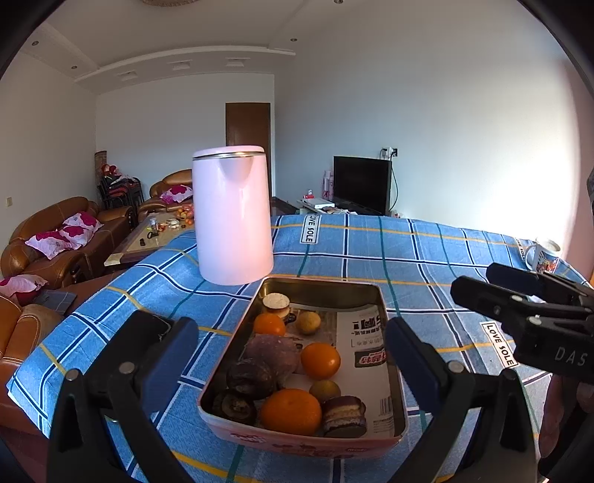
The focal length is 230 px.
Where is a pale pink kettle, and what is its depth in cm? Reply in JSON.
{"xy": [232, 216], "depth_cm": 32.3}
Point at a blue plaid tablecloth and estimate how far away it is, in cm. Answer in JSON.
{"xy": [427, 260], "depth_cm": 41.3}
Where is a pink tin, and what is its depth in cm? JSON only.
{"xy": [297, 440], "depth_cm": 10.7}
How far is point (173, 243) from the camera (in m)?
0.435
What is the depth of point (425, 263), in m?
0.408
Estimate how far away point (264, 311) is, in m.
0.262
